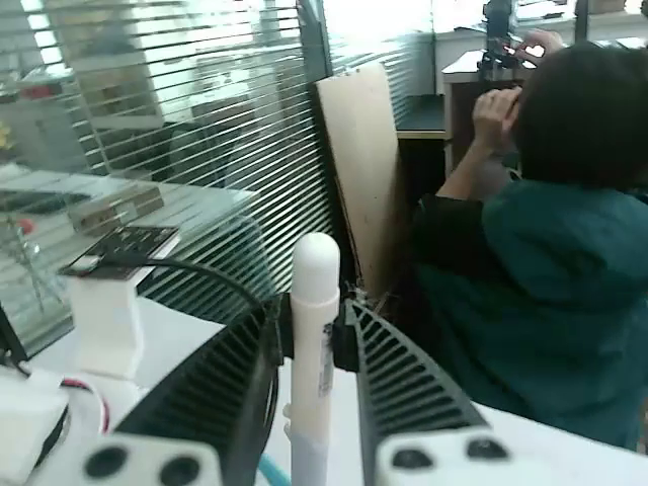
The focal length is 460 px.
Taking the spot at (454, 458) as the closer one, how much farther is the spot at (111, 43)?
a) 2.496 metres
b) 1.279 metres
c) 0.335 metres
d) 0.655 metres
d)
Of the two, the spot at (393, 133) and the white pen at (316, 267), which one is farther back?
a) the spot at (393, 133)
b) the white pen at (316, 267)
a)
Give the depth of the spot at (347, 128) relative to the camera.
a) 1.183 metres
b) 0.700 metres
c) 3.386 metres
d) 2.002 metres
a)
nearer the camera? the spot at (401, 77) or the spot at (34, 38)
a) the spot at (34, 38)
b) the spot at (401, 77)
a)
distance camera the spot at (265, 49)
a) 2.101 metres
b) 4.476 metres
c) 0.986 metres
c)
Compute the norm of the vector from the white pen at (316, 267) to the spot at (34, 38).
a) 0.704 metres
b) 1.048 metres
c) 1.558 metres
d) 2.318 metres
a)
